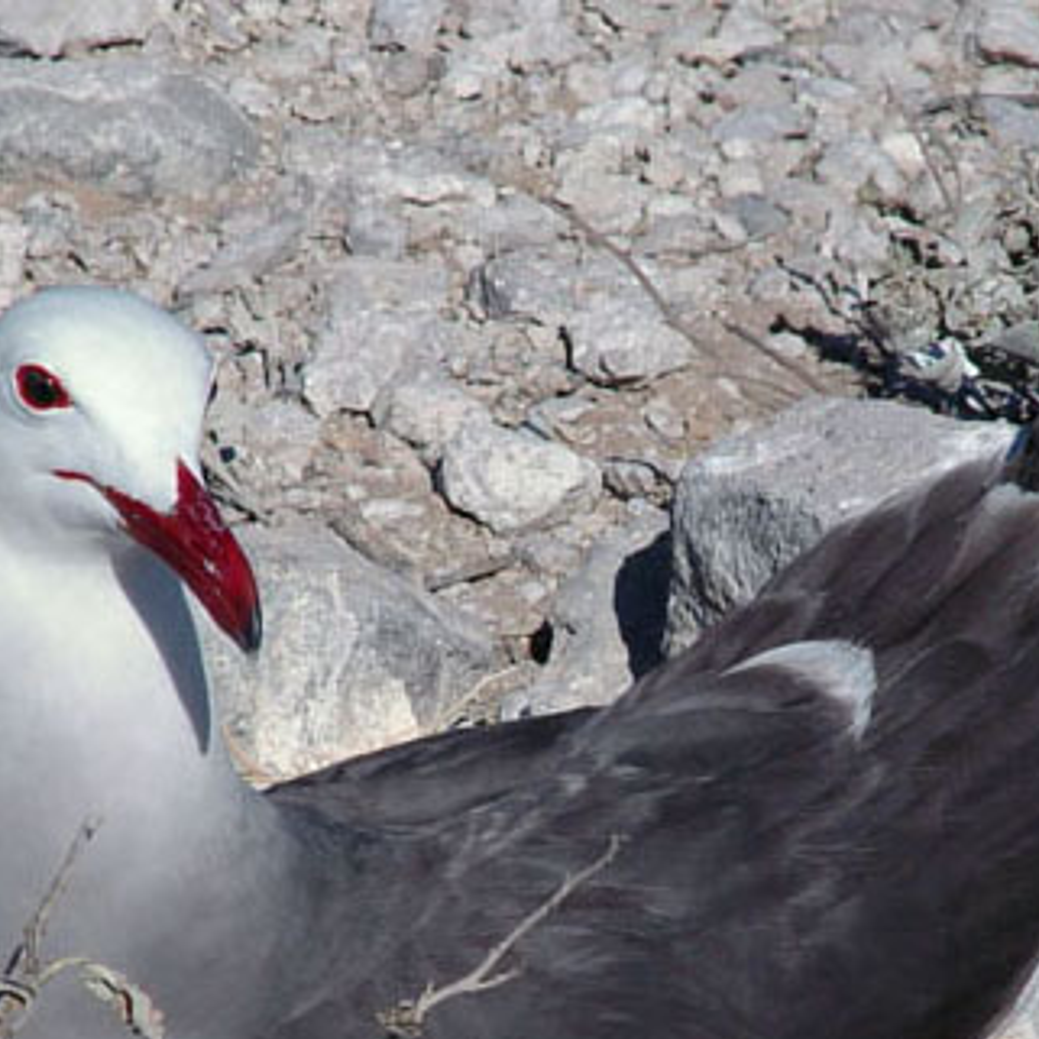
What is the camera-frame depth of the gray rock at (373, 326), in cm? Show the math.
Edges: (368, 256), (368, 412)
Real size parallel to the image plane: about 31.1 cm
Size in pixels = 412 - 256 = 156 px
Focal length: about 2720 px
Depth = focal length * real size / size in pixels = 2720 * 31.1 / 156 = 542.3 cm
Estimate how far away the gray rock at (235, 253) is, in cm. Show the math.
Edges: (179, 298), (308, 218)
Real size parallel to the image plane: about 30.9 cm
Size in pixels = sqrt((308 - 179)^2 + (298 - 218)^2) = 152 px
Depth = focal length * real size / size in pixels = 2720 * 30.9 / 152 = 552.9 cm
